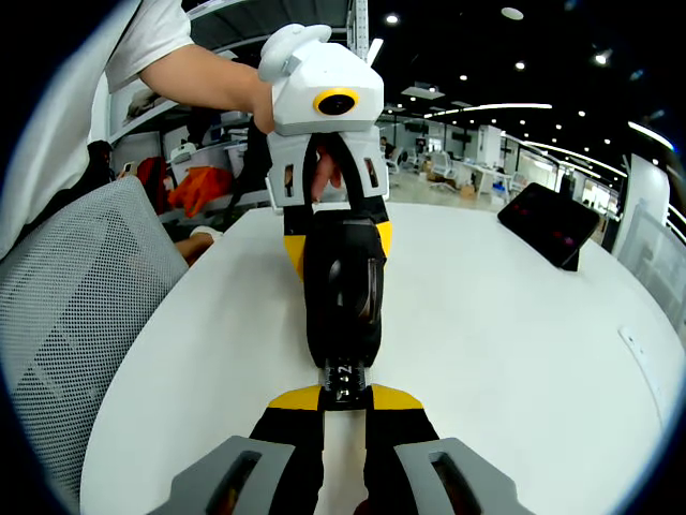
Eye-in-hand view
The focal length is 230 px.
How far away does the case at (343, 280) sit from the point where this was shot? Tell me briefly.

Estimated at 0.116 metres.

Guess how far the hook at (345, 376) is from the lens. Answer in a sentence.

The camera is 0.123 metres from the hook at (345, 376).

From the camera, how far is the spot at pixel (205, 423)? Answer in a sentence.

The spot at pixel (205, 423) sits about 0.096 metres away.

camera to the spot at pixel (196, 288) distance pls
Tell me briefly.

Estimated at 0.215 metres.

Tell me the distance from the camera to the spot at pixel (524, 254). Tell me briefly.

Around 0.288 metres.

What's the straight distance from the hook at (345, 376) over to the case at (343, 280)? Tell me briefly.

Around 0.056 metres.

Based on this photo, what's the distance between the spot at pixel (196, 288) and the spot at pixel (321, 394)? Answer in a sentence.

It comes to 0.202 metres.

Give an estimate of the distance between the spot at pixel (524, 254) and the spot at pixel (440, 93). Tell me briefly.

roughly 5.430 metres

